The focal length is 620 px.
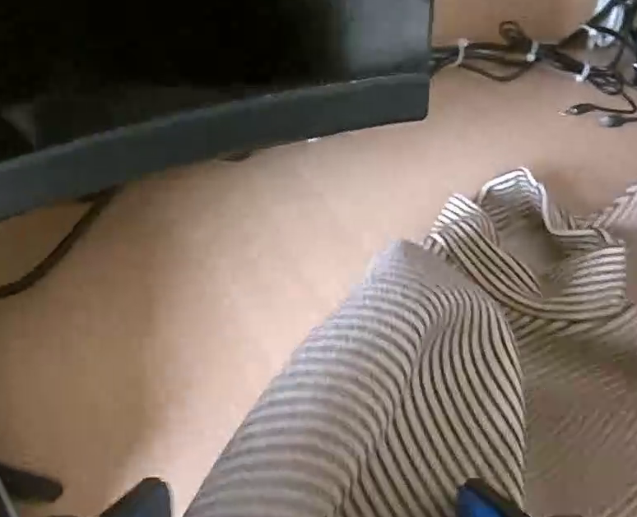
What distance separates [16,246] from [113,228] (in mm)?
49

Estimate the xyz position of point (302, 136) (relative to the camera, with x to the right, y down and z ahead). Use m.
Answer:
(-0.005, -0.039, 0.195)

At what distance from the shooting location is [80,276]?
26.0 centimetres

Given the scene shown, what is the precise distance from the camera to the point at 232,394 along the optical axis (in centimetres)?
21.8

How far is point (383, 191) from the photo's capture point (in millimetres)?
321

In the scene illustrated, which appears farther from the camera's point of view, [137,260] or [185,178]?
[185,178]

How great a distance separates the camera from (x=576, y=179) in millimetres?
350

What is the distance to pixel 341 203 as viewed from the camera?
0.310 metres

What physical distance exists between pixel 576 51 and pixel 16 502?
1.671 ft

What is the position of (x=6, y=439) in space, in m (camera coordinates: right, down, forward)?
(-0.113, 0.062, 0.195)

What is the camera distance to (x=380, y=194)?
317mm

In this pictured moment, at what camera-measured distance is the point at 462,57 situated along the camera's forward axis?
1.403 feet

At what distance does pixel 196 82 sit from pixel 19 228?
6.37 inches

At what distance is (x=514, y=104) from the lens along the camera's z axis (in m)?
0.415

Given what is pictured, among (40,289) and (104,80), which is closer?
(104,80)

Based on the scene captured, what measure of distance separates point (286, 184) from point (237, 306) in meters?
0.091

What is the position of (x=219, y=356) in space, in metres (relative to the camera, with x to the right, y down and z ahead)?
(-0.038, 0.037, 0.231)

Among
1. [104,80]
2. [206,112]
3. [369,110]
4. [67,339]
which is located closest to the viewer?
[104,80]

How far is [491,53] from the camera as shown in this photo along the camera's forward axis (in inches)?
17.85

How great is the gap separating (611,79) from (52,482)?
492 mm

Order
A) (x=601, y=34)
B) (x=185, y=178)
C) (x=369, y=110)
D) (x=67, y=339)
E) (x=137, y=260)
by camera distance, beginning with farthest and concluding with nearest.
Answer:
(x=601, y=34)
(x=185, y=178)
(x=137, y=260)
(x=67, y=339)
(x=369, y=110)

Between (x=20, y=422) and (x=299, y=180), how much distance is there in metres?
0.186
